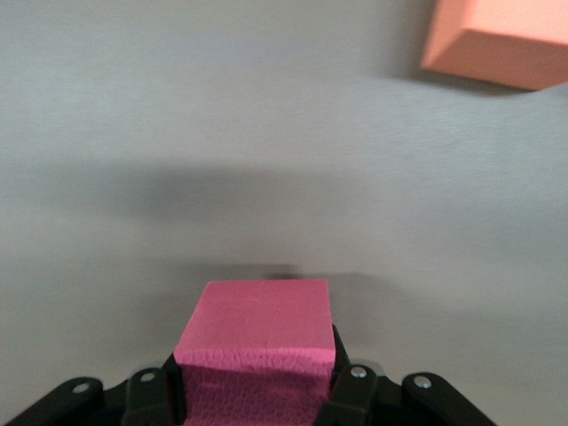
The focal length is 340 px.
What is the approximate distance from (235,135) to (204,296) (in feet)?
0.305

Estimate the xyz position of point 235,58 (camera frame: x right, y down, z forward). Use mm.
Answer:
(-28, -87, 190)

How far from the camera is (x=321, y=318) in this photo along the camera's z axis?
13.5 cm

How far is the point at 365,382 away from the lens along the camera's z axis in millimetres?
107

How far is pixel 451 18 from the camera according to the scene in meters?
0.139

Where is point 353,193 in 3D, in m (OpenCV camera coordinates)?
(0.038, -0.012, 0.196)

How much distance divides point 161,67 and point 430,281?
199 millimetres

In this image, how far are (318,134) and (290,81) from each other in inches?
1.29

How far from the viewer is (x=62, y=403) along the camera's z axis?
0.098 metres

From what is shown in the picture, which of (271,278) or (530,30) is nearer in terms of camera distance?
(530,30)

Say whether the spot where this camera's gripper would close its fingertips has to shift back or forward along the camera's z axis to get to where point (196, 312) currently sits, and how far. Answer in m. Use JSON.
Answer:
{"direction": "back", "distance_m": 0.020}

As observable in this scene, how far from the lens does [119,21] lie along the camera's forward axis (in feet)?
0.636

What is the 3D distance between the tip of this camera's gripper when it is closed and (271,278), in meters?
0.051

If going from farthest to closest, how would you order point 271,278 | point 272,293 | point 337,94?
point 271,278 > point 337,94 > point 272,293

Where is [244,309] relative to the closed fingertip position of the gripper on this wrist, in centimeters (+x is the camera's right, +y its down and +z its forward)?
(-0.7, -2.0, -2.0)

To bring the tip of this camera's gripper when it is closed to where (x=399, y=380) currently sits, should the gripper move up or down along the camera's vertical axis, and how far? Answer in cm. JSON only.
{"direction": "down", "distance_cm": 4.4}

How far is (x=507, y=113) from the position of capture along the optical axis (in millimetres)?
180

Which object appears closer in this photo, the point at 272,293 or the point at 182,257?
the point at 272,293

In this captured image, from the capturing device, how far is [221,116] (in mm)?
197

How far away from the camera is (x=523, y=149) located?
18.3cm

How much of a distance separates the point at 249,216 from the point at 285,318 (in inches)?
3.26

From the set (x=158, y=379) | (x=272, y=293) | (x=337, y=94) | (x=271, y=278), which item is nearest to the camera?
(x=158, y=379)

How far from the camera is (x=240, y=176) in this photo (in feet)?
0.661

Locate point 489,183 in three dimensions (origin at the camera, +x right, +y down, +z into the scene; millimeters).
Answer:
(112, -17, 187)

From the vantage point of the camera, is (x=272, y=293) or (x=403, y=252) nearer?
(x=272, y=293)

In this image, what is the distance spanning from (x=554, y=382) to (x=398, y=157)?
0.164 m

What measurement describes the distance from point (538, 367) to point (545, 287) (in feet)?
0.164
